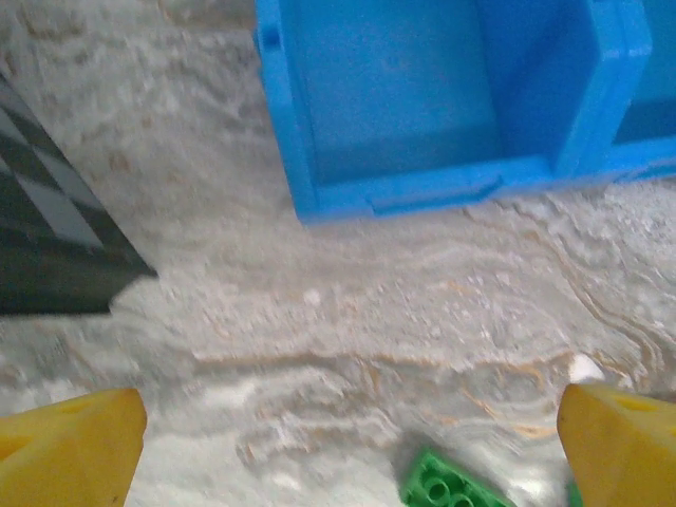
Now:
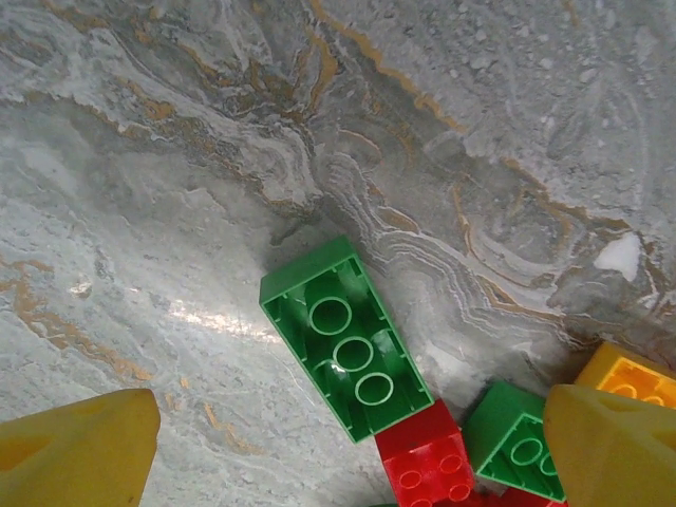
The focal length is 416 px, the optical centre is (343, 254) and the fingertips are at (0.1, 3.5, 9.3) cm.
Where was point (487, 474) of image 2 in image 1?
out of view
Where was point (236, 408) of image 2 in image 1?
out of view
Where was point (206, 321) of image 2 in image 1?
out of view
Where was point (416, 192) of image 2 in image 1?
[445, 402]
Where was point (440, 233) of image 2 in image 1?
[471, 415]
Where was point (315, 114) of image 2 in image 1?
[379, 396]
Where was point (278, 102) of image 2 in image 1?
[362, 401]
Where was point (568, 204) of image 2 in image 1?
[528, 361]
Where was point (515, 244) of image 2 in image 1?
[516, 397]
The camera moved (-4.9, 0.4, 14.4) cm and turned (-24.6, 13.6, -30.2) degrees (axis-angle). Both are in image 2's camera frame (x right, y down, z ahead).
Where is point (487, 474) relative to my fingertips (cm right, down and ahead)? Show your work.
Same point in image 1: out of view, so can't triangulate
Depth by eye: about 15.9 cm
Right of the camera = (x - centre x) * depth / focal length = (487 - 343) * 15.9 / 416 = 5.5 cm
Down from the camera = (y - centre y) * depth / focal length = (474 - 254) * 15.9 / 416 = 8.4 cm
Offset = (right, down, depth) - fingertips = (5.5, 8.4, 15.9) - (0.1, 3.5, 9.3) = (5.4, 4.9, 6.6) cm
Between the fingers? no
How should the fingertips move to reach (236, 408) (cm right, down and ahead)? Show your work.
Same point in image 1: out of view, so can't triangulate
Depth by eye: about 15.7 cm
Right of the camera = (x - centre x) * depth / focal length = (236 - 343) * 15.7 / 416 = -4.0 cm
Down from the camera = (y - centre y) * depth / focal length = (408 - 254) * 15.7 / 416 = 5.8 cm
Offset = (right, down, depth) - fingertips = (-4.0, 5.8, 15.7) - (0.1, 3.5, 9.3) = (-4.1, 2.3, 6.4) cm
Between the fingers? no
